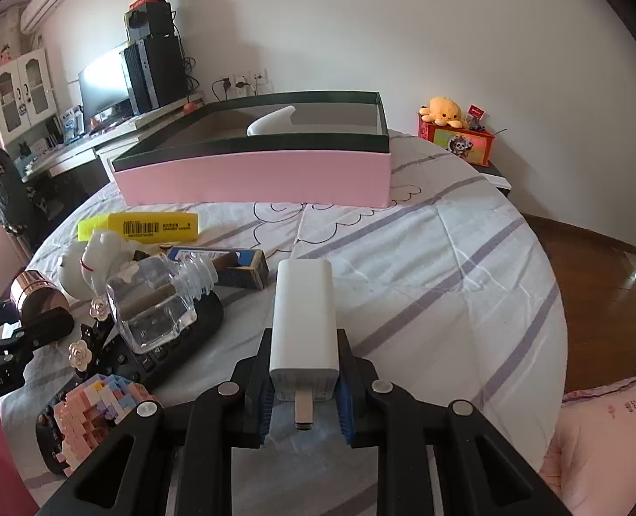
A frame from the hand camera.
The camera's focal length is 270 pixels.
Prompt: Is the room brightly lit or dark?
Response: Brightly lit

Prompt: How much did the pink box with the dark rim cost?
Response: Can't tell from the photo

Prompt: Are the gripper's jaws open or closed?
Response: Open

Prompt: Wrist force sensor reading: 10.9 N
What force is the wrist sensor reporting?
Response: The wrist sensor is reporting 10.9 N.

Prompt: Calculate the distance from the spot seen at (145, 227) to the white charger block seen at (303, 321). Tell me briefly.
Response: Roughly 15.4cm in a straight line.

